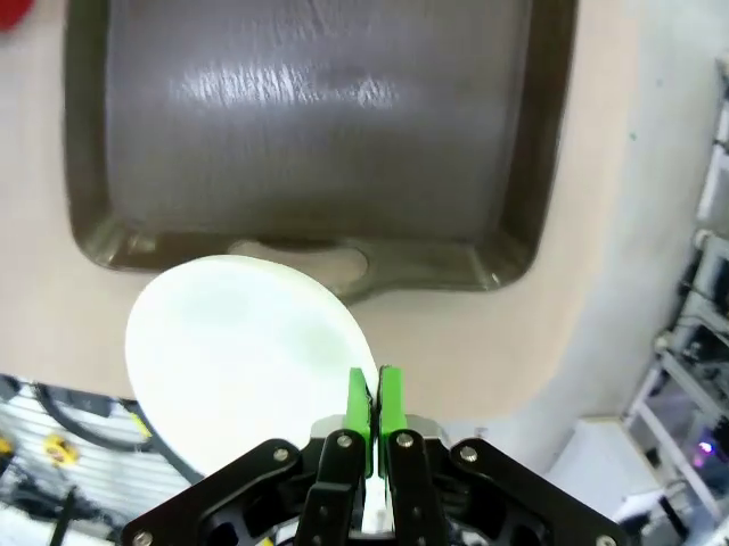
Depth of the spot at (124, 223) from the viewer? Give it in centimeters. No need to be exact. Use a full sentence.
The range from the camera to the spot at (124, 223) is 23 centimeters.
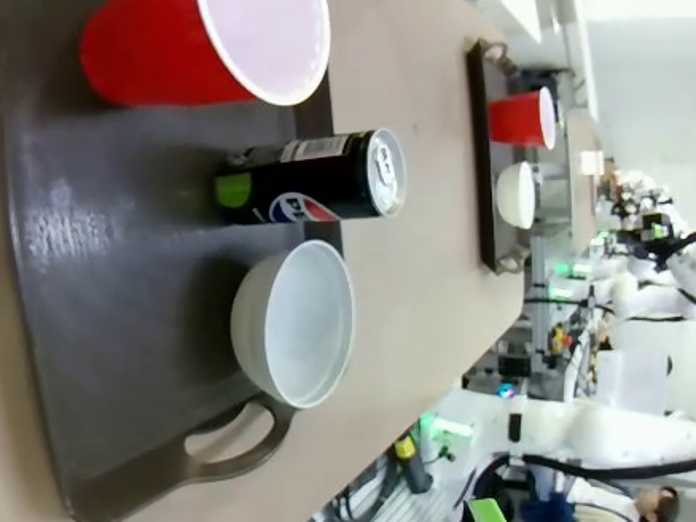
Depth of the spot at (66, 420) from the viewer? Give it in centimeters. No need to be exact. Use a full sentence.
The range from the camera to the spot at (66, 420) is 27 centimeters.
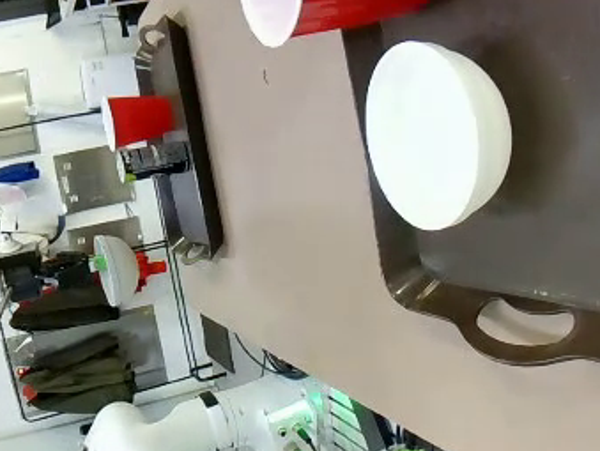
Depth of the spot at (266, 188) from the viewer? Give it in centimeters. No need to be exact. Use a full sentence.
The range from the camera to the spot at (266, 188) is 78 centimeters.
